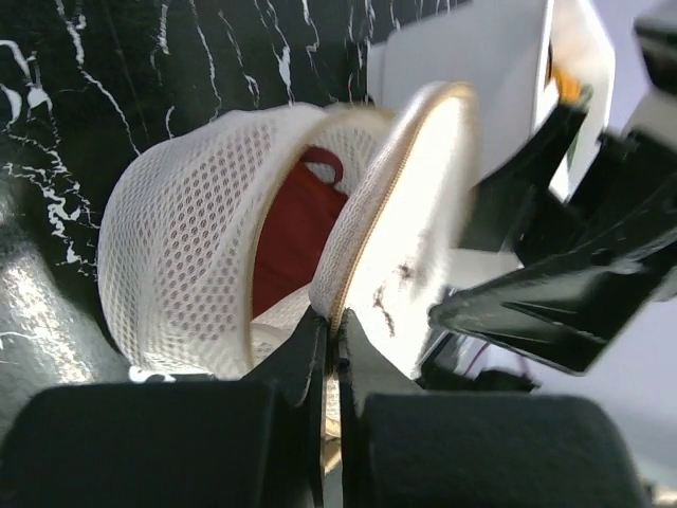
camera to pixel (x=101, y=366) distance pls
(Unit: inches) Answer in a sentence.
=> The camera sees pixel (x=101, y=366) at a depth of 9.6 inches.
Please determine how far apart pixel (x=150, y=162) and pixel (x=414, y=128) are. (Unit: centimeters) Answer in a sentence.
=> Pixel (x=414, y=128) lies at a distance from pixel (x=150, y=162) of about 12.9 centimeters.
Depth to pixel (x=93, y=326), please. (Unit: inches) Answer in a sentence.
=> Looking through the camera, pixel (x=93, y=326) is about 9.3 inches away.
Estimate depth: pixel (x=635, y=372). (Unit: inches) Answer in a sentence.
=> Looking through the camera, pixel (x=635, y=372) is about 28.1 inches away.
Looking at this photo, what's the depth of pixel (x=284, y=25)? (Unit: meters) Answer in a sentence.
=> In camera coordinates, pixel (x=284, y=25) has a depth of 0.314 meters.
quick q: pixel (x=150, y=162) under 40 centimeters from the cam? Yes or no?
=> Yes.
